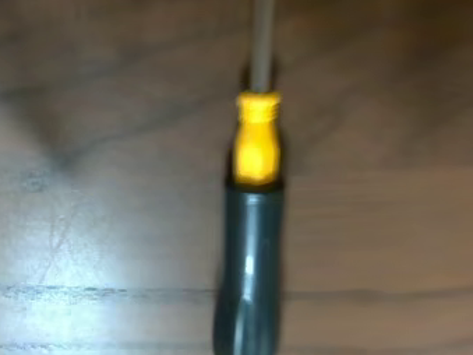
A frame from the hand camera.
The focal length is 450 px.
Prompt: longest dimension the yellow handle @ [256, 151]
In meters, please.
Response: 0.023

